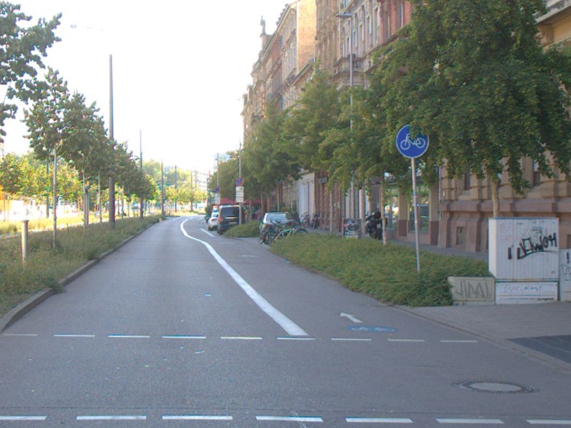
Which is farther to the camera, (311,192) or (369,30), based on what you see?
(311,192)

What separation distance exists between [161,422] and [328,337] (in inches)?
217

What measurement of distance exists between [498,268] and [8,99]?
965 centimetres

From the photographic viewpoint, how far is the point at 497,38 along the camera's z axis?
66.2 ft

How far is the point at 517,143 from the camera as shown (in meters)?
18.0

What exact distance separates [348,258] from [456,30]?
884cm

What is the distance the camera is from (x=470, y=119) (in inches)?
696

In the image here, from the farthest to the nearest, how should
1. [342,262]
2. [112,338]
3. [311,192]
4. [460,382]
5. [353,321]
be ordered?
[311,192] → [342,262] → [353,321] → [112,338] → [460,382]

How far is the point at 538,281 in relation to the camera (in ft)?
57.8

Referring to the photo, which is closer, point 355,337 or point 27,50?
point 355,337

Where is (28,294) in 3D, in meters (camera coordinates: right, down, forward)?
(-4.53, 1.36, 16.70)

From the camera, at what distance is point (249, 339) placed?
1200 cm

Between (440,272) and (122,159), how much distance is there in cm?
4240

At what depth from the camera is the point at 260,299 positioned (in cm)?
1809

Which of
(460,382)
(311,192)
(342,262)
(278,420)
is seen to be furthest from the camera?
(311,192)

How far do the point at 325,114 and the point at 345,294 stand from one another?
20.0 meters

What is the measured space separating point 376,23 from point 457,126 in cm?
3589

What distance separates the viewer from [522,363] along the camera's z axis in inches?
420

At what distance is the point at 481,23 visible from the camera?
1869 centimetres

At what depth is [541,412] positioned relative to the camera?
7.90 m

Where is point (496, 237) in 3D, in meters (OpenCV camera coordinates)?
(3.71, 0.40, 17.49)

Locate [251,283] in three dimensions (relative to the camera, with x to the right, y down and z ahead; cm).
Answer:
(-78, 151, 2191)

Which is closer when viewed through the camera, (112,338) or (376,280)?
(112,338)
